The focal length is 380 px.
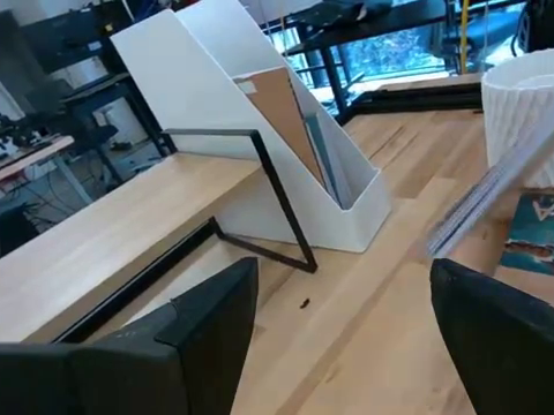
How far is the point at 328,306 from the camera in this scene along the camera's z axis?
0.383 metres

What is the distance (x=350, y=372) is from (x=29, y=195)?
11.709 feet

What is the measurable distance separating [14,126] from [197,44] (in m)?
3.374

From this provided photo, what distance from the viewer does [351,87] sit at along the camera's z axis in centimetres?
339.8

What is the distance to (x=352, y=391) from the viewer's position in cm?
29.6

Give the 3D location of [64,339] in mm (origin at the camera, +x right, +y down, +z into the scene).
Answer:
(-268, 167, 485)

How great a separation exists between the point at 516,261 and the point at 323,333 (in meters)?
0.188

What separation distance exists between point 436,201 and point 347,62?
3238mm

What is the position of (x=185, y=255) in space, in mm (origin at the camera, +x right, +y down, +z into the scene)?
(-139, 73, 579)

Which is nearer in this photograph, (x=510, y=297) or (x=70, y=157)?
(x=510, y=297)

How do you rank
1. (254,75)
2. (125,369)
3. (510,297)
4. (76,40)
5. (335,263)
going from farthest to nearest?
(76,40) → (335,263) → (254,75) → (510,297) → (125,369)

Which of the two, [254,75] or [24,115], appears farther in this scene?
[24,115]

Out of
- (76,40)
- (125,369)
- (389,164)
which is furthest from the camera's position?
(76,40)

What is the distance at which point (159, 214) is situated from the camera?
0.351 meters

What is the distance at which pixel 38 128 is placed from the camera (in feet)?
10.254

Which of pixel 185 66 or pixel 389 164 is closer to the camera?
pixel 185 66

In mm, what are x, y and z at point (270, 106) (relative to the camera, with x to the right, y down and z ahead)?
(-6, -101, 375)

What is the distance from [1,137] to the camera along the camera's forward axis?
10.086 feet

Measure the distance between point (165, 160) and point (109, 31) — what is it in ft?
10.226

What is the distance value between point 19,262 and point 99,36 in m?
3.207

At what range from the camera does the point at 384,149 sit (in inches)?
24.94

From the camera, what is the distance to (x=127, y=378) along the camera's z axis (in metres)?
0.052

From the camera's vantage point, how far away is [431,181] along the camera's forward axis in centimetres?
50.1
